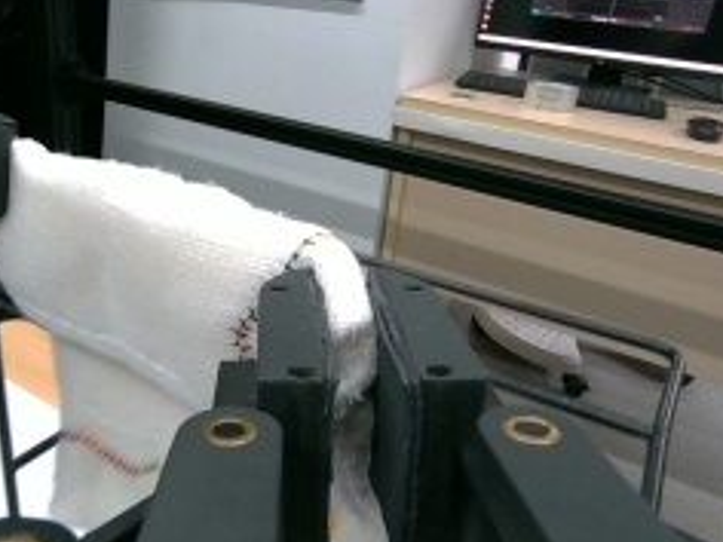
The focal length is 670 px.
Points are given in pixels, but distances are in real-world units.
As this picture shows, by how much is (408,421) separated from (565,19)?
1.693m

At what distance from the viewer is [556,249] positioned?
1.384 m

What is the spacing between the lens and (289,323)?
90mm

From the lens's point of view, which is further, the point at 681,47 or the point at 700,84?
the point at 700,84

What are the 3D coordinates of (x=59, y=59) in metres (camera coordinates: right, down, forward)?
(-0.663, -0.465, 1.398)

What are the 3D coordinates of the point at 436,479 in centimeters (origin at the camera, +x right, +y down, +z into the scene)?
(0.9, 2.5, 8.0)

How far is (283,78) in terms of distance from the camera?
1481mm

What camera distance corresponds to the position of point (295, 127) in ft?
3.838

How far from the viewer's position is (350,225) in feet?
5.011

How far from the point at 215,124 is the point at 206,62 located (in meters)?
0.383

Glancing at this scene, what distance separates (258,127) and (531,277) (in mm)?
641

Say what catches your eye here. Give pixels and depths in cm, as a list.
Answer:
- cloth (142, 274): 14.3 cm

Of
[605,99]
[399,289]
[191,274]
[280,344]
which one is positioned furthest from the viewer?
[605,99]

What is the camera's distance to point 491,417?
75 mm

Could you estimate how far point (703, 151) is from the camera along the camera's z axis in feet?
3.932

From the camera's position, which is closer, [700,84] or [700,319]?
[700,319]

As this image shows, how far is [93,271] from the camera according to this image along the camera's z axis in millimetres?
155

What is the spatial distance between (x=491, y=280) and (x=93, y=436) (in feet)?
4.406
